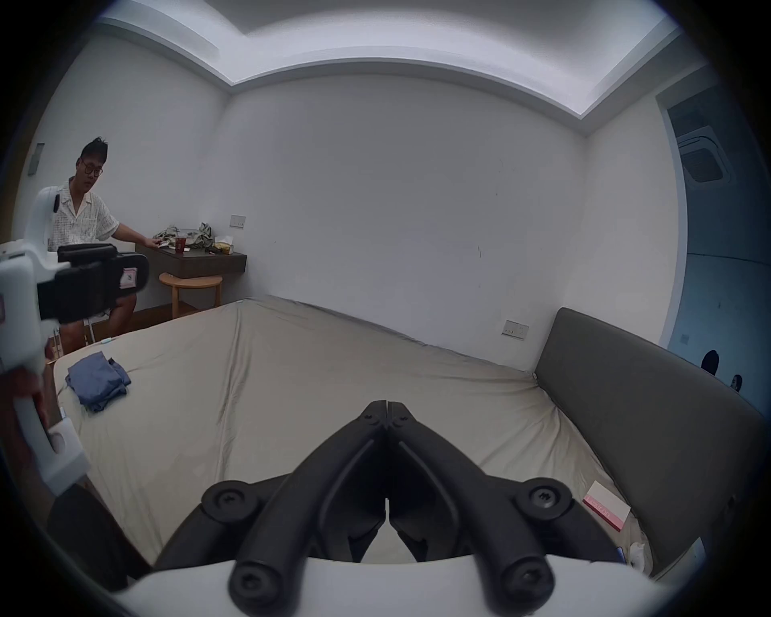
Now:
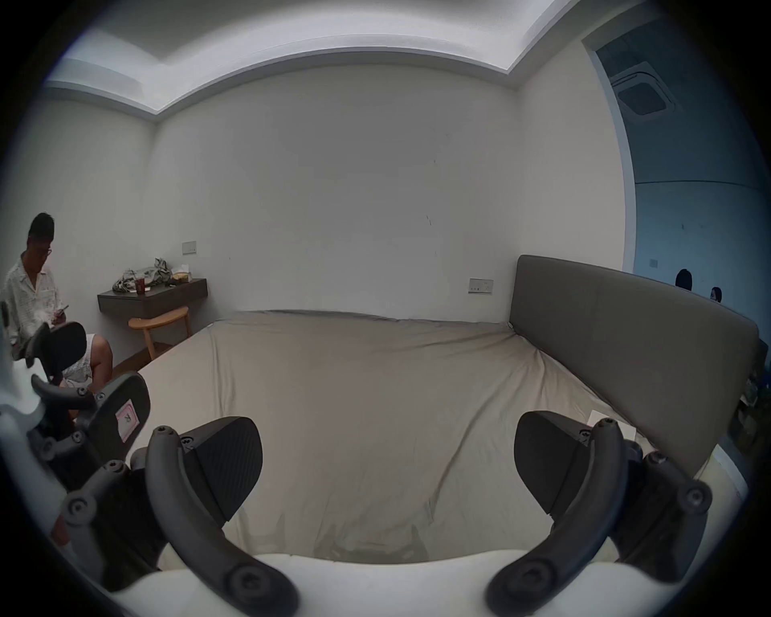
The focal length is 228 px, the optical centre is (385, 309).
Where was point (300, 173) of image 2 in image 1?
[363, 177]
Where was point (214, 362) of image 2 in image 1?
[234, 339]
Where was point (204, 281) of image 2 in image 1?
[244, 257]
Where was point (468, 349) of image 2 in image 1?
[488, 391]
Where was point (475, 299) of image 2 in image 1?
[506, 342]
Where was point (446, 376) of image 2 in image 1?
[462, 414]
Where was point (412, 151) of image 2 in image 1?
[477, 179]
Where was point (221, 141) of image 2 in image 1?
[291, 127]
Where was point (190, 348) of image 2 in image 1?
[214, 317]
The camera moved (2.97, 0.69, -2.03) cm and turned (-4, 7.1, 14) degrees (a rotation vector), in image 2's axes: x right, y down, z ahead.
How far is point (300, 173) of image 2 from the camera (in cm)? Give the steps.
In image 1: (363, 177)
Lens distortion: too large to triangulate
Estimated depth ≈ 123.0 cm
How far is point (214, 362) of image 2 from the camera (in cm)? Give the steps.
In image 1: (234, 339)
Lens distortion: too large to triangulate
Estimated depth ≈ 79.0 cm
